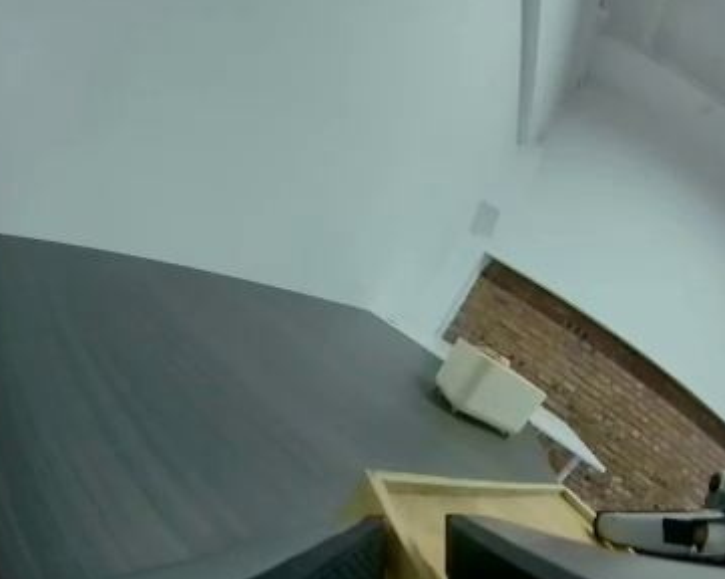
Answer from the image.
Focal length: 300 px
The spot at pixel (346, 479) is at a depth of 21 cm.
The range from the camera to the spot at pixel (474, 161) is 140 cm.
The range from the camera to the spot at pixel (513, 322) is 188 cm.
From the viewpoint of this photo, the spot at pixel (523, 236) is 182 cm away.
